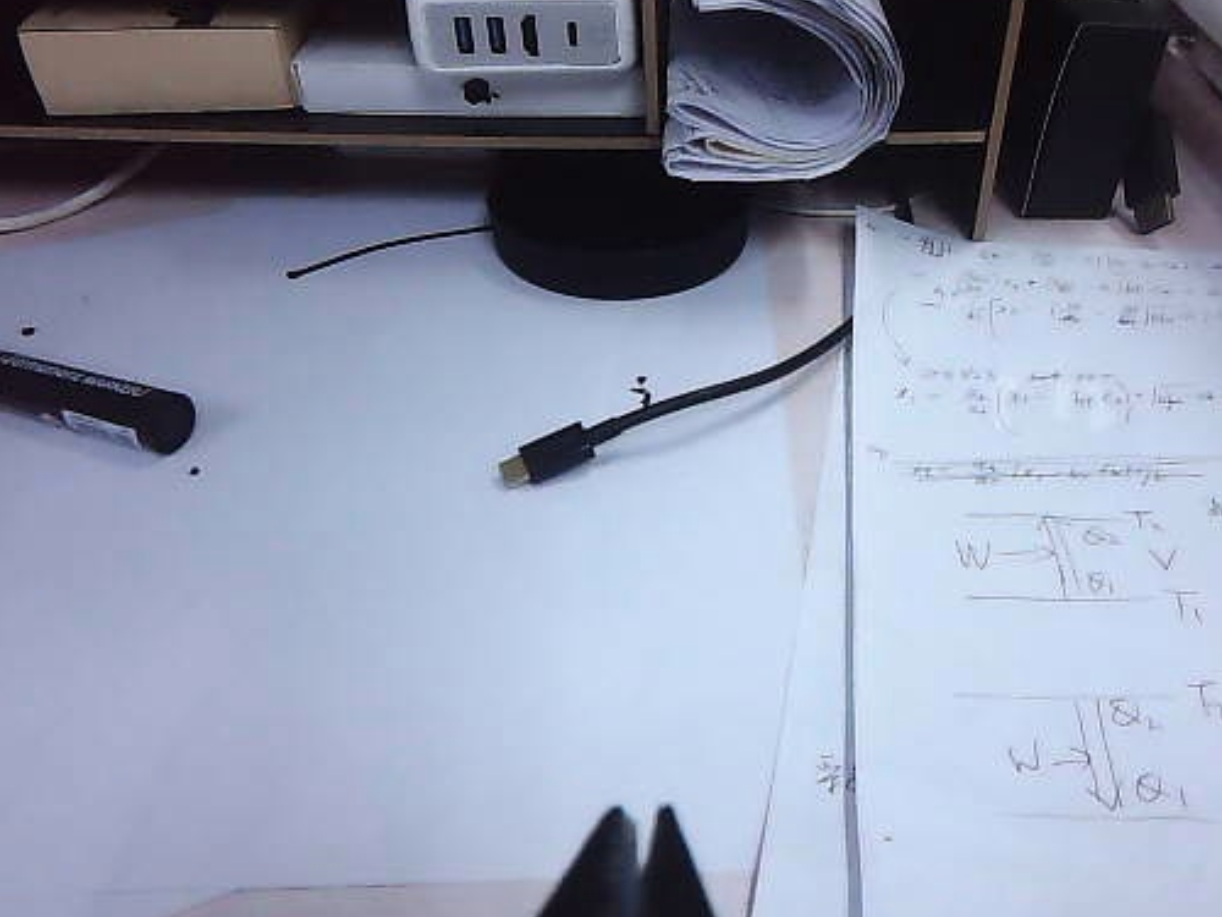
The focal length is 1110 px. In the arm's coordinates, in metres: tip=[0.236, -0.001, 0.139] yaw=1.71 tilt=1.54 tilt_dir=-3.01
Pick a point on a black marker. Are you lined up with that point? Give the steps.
Black marker: pixel (94, 404)
Where the gripper would land if lowered vertically: below the image
Error right in the image ≈ -0.179 m
Error up in the image ≈ 0.200 m
Image right, in the arm's axes = (cos(yaw), sin(yaw)) = (cos(1.71), sin(1.71)) = (-0.139, 0.990)
Image up, in the arm's axes = (-sin(yaw), cos(yaw)) = (-0.990, -0.139)
Move = error right × image right + error up × image up = -0.179 × (-0.139, 0.990) + 0.200 × (-0.990, -0.139) = (-0.173, -0.205) m
Goal = tip + move = (0.236, -0.001) + (-0.173, -0.205) = (0.063, -0.206) m
Distance to move = √((-0.173)² + (-0.205)²) = 0.268 m
Lined up (within 0.02 m)? 0.268 ≥ 0.02, so no
